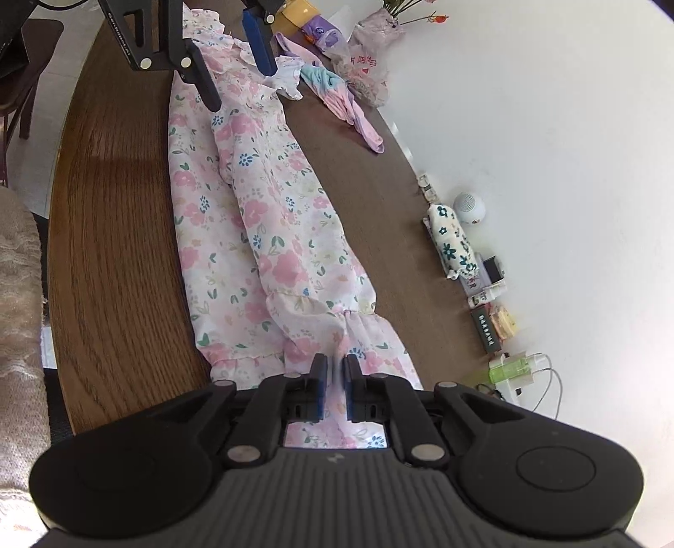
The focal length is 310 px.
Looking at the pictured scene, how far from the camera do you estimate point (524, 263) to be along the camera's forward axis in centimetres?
66.9

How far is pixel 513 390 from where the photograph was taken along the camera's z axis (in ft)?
1.931

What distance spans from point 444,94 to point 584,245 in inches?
22.49

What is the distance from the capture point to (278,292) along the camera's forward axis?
0.518 ft

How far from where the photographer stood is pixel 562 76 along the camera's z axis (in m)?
0.548

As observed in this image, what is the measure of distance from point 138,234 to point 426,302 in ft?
1.261

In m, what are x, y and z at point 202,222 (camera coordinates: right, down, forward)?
(-0.083, -0.039, 0.180)

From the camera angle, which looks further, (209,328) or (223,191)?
(223,191)

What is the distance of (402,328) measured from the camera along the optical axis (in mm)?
355

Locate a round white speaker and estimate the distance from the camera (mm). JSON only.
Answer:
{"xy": [469, 208], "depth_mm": 676}

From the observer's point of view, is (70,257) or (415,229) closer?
(70,257)

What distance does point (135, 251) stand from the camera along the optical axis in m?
0.149

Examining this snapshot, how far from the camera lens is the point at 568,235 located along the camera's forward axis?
0.599 m

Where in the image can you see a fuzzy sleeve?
(17, 274)

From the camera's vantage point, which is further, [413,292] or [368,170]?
[368,170]

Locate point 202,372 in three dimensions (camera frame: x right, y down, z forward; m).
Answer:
(-0.073, 0.047, 0.154)

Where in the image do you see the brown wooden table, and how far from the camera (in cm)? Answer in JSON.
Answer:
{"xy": [118, 211], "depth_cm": 14.6}

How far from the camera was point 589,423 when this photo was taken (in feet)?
1.783

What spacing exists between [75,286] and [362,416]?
0.469 ft

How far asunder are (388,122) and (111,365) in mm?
959
